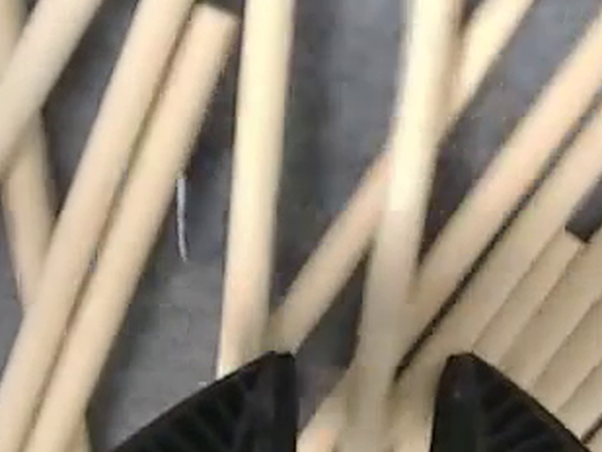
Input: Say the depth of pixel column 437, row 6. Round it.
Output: Approximately 4 inches
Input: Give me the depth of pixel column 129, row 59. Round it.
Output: Approximately 4 inches
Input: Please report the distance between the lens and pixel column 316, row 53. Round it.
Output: Approximately 4 inches
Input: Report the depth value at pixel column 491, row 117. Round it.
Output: Approximately 5 inches
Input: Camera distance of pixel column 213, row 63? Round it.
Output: Approximately 4 inches
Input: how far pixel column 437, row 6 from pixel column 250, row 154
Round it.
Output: Approximately 1 inch
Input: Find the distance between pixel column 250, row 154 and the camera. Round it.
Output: Approximately 4 inches
